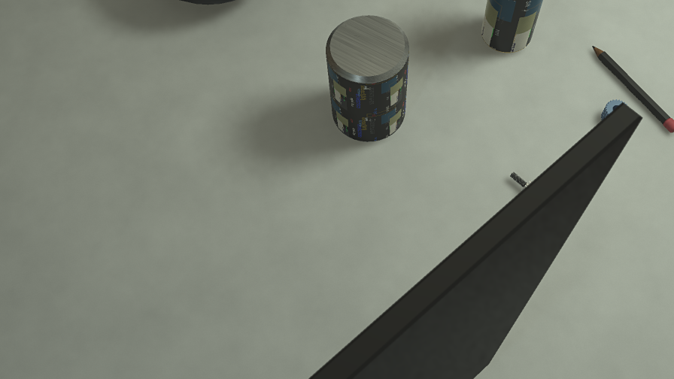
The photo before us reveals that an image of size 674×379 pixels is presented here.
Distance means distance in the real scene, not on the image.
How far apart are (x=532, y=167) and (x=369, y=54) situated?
0.653 feet

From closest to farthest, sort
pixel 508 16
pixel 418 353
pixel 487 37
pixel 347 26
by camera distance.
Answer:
1. pixel 418 353
2. pixel 347 26
3. pixel 508 16
4. pixel 487 37

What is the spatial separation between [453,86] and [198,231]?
29.5 cm

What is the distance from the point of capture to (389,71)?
0.620 meters

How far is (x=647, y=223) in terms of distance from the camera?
0.663m

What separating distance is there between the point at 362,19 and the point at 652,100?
0.303 metres

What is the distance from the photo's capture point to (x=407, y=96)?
0.737 m

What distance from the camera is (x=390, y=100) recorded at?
65.4 centimetres

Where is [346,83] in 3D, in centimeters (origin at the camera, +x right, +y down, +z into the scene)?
(0.8, -9.3, 63.0)

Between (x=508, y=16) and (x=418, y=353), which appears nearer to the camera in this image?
(x=418, y=353)

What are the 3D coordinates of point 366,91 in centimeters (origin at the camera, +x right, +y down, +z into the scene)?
(2.6, -8.6, 63.1)

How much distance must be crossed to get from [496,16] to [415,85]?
4.11 inches

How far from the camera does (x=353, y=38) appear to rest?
636mm

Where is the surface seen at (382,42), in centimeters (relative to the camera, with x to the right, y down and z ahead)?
(4.0, -13.0, 63.3)

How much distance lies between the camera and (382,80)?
0.620 m

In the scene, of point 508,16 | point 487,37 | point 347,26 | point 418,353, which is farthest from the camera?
point 487,37

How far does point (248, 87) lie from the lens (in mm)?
752

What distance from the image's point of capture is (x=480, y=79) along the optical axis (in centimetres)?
74.2

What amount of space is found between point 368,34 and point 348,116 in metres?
0.082

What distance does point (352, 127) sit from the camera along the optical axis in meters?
0.693

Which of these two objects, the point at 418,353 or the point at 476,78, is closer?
the point at 418,353

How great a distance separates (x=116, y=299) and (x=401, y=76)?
328 mm
